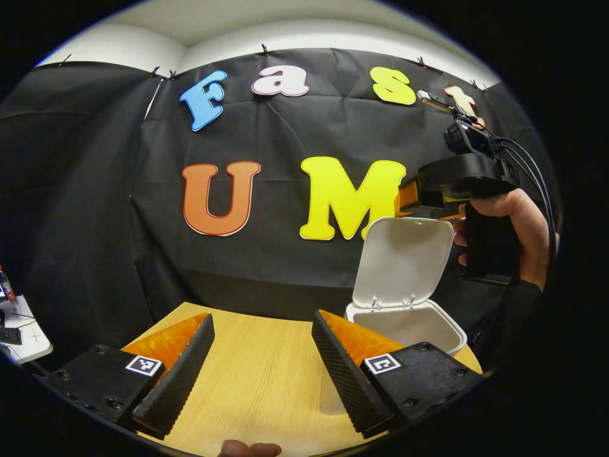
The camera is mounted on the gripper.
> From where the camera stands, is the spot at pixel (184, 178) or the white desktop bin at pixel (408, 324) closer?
The white desktop bin at pixel (408, 324).
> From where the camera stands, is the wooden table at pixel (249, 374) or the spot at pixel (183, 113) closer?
The wooden table at pixel (249, 374).
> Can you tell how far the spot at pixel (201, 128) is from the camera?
59 cm.
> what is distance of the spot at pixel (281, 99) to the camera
58 cm.
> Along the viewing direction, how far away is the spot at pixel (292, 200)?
61 cm.
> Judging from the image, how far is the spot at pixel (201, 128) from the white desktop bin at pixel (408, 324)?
89 cm.
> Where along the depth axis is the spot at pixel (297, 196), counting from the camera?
61 cm.
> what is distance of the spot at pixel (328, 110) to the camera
59 cm.
